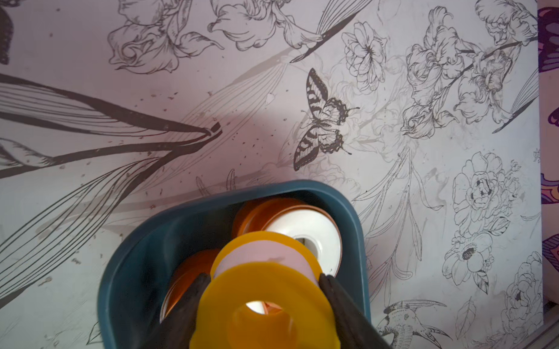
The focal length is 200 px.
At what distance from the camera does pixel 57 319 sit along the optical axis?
14.3 cm

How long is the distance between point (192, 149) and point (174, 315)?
119 millimetres

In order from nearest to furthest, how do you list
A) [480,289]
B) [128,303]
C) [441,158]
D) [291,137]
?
[128,303] < [291,137] < [441,158] < [480,289]

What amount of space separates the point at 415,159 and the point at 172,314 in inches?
10.61

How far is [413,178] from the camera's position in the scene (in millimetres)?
248

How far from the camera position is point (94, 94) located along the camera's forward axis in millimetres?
135

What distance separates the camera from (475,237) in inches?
11.81

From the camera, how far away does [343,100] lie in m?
0.20

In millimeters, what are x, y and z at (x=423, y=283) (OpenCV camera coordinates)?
(181, 130, 275)

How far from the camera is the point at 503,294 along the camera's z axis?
338 mm

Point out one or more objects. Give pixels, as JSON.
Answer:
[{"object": "yellow-spooled roll", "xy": [265, 306]}]

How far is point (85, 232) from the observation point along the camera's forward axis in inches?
5.61

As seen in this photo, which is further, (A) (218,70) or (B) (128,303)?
(A) (218,70)

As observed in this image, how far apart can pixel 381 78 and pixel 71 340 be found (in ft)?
1.13

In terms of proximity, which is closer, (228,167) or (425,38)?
(228,167)

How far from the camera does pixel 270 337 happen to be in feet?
0.28

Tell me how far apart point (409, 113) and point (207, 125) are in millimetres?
217

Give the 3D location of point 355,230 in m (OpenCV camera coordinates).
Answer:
(0.052, 0.037, 0.147)
